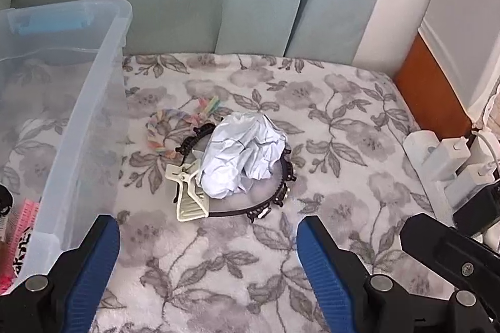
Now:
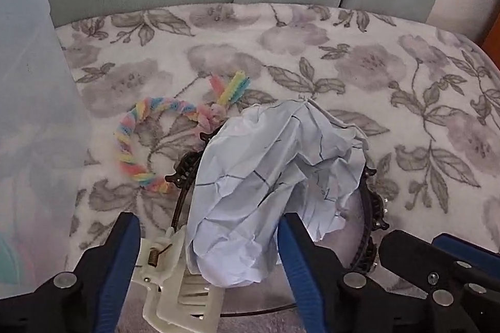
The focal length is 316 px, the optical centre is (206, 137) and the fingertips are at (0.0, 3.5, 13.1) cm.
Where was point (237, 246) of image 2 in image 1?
[227, 170]
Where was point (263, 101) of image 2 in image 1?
[229, 113]
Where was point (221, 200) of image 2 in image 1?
[225, 149]
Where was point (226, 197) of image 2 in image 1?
[228, 147]
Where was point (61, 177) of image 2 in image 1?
[111, 150]
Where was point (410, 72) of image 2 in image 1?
[327, 98]
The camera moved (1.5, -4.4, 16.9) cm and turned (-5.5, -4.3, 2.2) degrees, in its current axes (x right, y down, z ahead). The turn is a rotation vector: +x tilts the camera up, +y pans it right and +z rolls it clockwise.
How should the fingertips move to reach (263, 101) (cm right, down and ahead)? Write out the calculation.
In image 1: (229, 113)
Lens distortion: too large to triangulate
Estimated depth ≈ 23.1 cm
Right of the camera = (x - centre x) · depth / focal length = (263 - 206) · 23.1 / 316 = 4.2 cm
Down from the camera = (y - centre y) · depth / focal length = (101 - 137) · 23.1 / 316 = -2.6 cm
Offset = (right, down, depth) - fingertips = (4.2, -2.6, 23.1) - (0.0, 3.5, 13.1) = (4.2, -6.1, 10.0) cm
If I closed now, would that point be between the fingertips? no
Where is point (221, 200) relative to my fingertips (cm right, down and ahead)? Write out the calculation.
In image 1: (225, 149)
Lens distortion: small
Without the rotation = (225, 149) rotated by (5.5, 4.3, -2.2) degrees = (249, 117)
Parallax in y = 117 - 200 = -83 px
Pixels from centre = 117 - 137 = -20 px
Depth = (focal length · move down - pixels from centre · move ahead) / parallax = (316 · (-4.4) - (-20) · 16.9) / (-83) = (-1390.4 - (-338)) / (-83) = -1052.4 / (-83) = 12.7 cm
Right of the camera = (x - centre x) · depth / focal length = (221 - 206) · 12.7 / 316 = 0.6 cm
Down from the camera = (y - centre y) · depth / focal length = (200 - 137) · 12.7 / 316 = 2.5 cm
Offset = (right, down, depth) - fingertips = (0.6, 2.5, 12.7) - (0.0, 3.5, 13.1) = (0.6, -1.0, -0.4) cm
If I closed now, would that point be between the fingertips? yes
